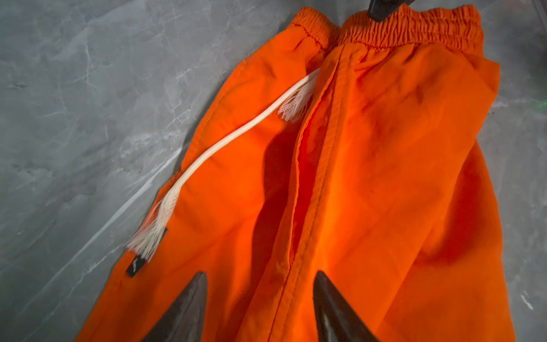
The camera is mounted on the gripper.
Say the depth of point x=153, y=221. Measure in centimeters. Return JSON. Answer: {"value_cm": 14.9}
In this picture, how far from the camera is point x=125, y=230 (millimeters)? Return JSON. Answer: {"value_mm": 153}
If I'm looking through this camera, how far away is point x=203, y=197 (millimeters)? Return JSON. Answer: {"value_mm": 155}
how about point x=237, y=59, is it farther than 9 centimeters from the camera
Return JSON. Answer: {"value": true}
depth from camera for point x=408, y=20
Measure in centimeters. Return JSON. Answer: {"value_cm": 18.9}
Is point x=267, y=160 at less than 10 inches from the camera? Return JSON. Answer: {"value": true}
